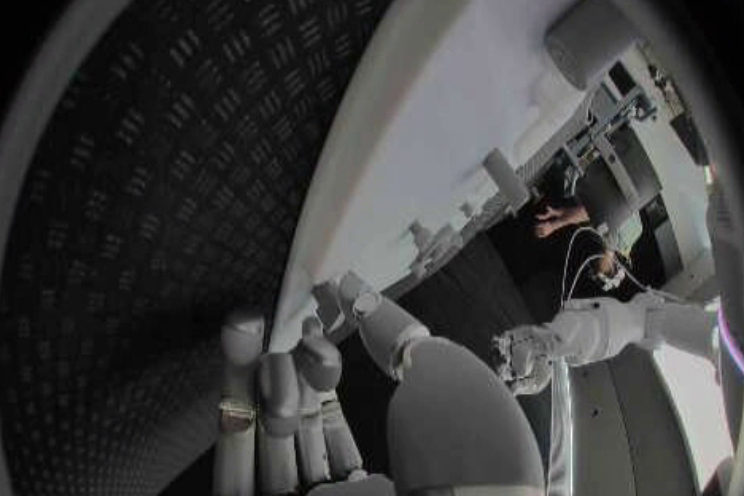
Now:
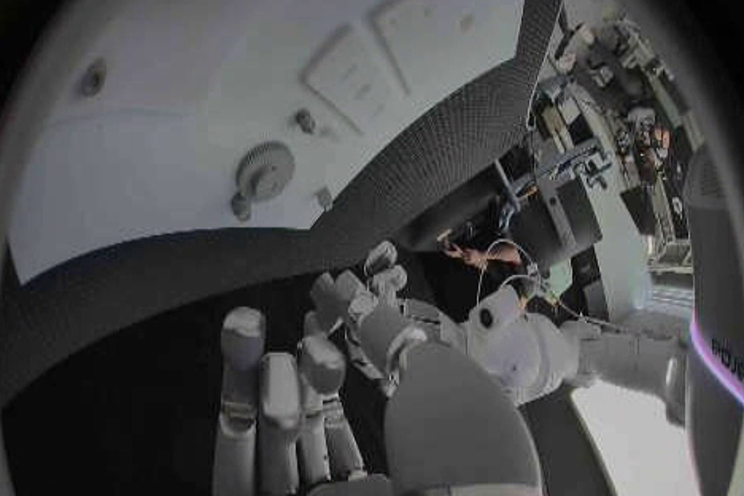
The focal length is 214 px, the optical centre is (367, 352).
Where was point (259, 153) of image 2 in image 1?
[441, 233]
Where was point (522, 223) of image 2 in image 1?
[586, 184]
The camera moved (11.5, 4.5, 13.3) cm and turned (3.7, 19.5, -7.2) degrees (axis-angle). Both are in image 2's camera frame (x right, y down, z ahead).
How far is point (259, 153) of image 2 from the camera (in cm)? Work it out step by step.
In image 1: (441, 233)
Lens distortion: too large to triangulate
Depth by eye: about 14.7 cm
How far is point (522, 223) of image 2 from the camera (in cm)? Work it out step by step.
In image 1: (586, 184)
Lens distortion: too large to triangulate
Depth by eye: about 94.4 cm
